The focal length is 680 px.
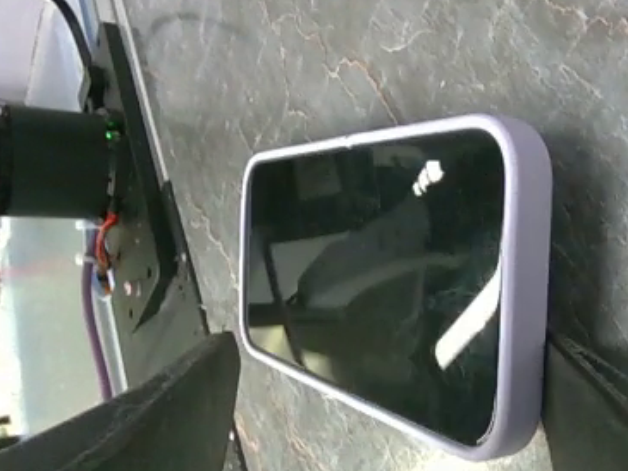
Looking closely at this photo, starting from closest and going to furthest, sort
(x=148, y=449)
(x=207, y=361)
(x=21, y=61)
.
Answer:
(x=148, y=449) → (x=207, y=361) → (x=21, y=61)

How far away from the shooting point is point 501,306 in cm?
13.4

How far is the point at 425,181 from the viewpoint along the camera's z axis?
160 mm

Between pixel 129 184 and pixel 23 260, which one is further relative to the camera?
pixel 23 260

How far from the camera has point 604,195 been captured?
0.444 feet

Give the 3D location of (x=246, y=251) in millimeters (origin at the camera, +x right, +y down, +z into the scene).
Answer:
(-24, 6, 256)

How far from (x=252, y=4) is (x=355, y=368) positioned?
169 mm

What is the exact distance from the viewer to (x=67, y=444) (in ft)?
0.30

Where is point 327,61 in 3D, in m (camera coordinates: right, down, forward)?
(0.005, -0.059, 0.233)

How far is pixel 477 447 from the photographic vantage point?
139 mm

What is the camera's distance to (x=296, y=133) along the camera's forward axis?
0.25 m

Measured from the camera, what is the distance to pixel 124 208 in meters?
0.40

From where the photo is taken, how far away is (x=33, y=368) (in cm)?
70.1

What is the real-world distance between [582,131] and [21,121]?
317 millimetres

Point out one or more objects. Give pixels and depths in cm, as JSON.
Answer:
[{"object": "slim lilac-cased phone", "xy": [375, 282], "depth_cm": 17.7}]

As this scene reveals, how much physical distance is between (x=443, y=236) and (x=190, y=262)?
0.687 feet

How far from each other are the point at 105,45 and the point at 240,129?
0.19m

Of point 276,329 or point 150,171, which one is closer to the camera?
point 276,329
